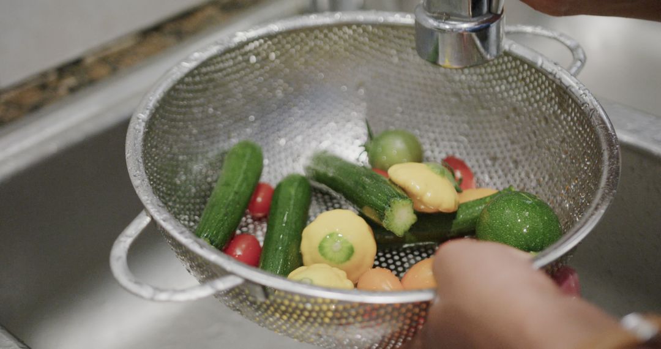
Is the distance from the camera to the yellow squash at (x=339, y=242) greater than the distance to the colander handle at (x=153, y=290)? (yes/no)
yes
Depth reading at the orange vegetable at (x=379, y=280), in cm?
51.5 cm
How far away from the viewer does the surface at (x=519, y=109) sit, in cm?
59.0 cm
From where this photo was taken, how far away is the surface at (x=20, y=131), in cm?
61.9 cm
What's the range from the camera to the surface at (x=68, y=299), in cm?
64.4 cm
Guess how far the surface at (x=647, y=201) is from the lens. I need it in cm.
59.5 cm
